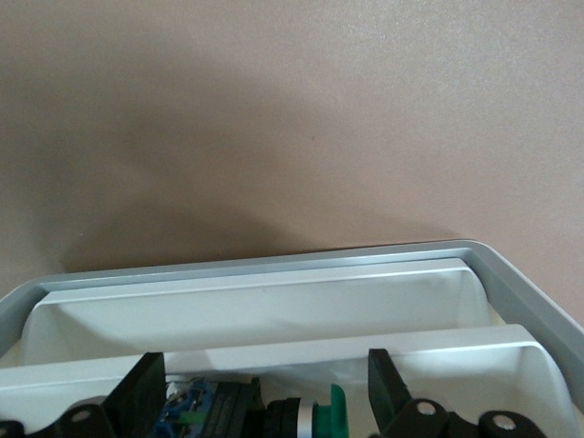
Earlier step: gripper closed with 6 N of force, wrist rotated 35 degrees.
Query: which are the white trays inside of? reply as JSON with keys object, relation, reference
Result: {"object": "white trays", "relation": "inside", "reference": "grey-rimmed frame"}
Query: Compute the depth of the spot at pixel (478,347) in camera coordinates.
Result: 14.4 centimetres
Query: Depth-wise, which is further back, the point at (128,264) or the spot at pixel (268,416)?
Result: the point at (128,264)
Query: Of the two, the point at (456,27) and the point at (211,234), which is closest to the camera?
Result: the point at (456,27)
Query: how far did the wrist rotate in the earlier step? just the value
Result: 35 degrees
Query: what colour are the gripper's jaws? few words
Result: Black
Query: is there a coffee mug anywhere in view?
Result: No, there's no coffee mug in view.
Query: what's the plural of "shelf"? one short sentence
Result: The plural of "shelf" is "shelves".
